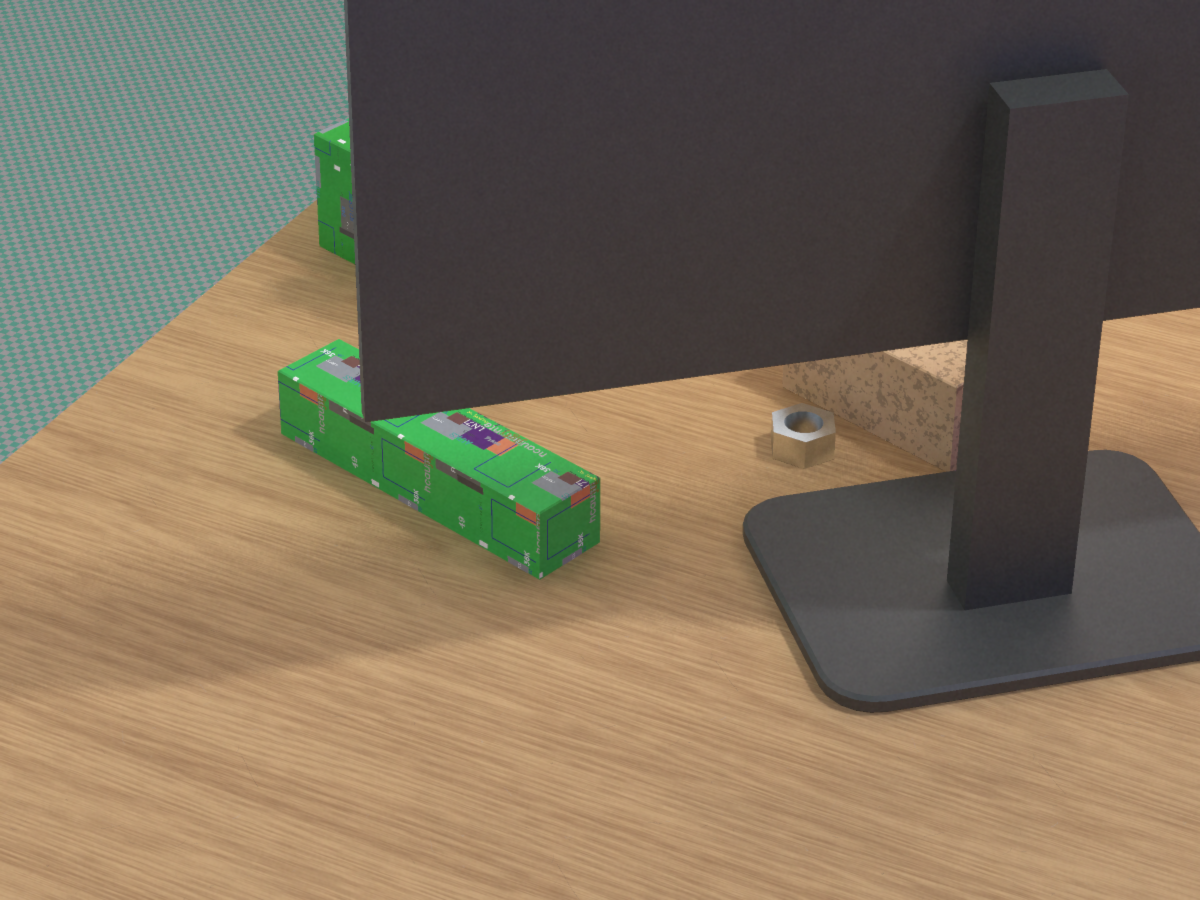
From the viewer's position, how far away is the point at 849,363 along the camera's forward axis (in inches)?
63.75

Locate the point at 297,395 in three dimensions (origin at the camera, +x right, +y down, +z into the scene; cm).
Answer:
(-15.6, -2.8, 159.9)

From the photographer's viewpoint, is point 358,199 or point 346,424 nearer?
point 358,199

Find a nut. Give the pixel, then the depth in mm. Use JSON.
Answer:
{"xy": [803, 435], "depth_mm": 1597}

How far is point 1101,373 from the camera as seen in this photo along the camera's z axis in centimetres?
168.0

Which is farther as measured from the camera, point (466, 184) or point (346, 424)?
point (346, 424)

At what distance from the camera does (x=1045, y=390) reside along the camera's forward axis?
4.672 ft

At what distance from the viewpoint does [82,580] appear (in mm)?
1517

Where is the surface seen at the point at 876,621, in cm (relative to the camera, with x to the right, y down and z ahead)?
(13.2, 8.2, 147.7)

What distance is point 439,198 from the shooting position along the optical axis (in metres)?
1.32

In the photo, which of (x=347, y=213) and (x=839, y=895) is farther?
(x=347, y=213)

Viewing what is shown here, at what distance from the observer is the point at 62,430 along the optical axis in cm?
162.7

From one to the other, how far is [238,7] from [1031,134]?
2768mm

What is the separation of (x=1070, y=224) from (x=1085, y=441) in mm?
121

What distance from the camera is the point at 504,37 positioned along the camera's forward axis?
1282mm

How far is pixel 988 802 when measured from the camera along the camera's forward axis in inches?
54.46

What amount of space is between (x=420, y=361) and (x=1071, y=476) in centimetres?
32.0

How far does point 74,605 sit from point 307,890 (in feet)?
0.79
